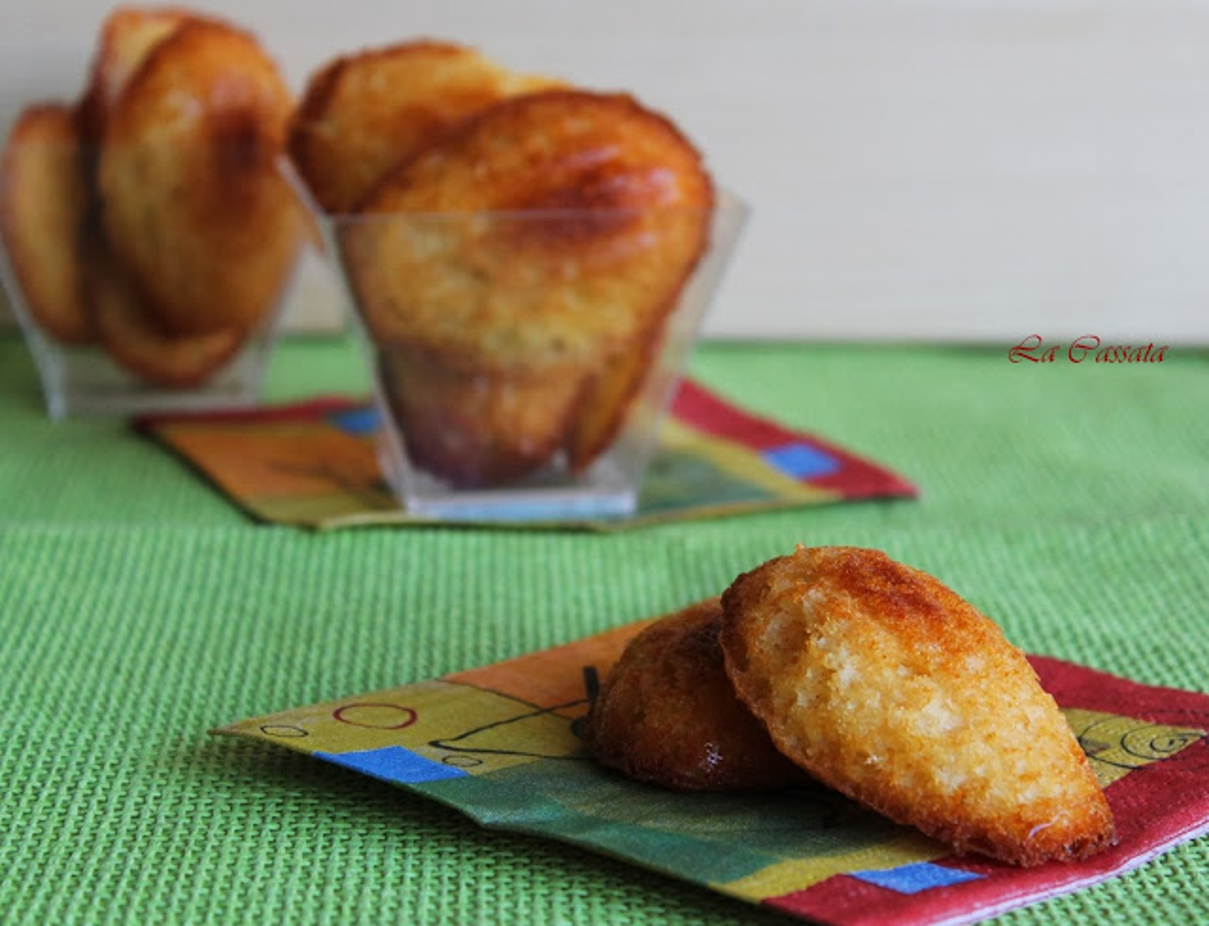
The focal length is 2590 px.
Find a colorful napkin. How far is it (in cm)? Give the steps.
Pixel: (354, 484)
Endpoints: (138, 422), (915, 490)
Size in the image = √((915 - 138)² + (490 - 422)²) = 780 px
Actual size ≈ 14.4 cm
Depth = focal length × actual size / size in the image = 2590 × 14.4 / 780 = 47.8 cm
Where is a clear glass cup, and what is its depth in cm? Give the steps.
Pixel: (526, 350)
Endpoints: (378, 392), (715, 290)
Size in the image = √((715 - 378)² + (392 - 290)²) = 352 px
Actual size ≈ 5.9 cm
Depth = focal length × actual size / size in the image = 2590 × 5.9 / 352 = 43.4 cm
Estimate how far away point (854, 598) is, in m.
0.33
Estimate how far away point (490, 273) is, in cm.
42.6
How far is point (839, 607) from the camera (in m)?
0.33
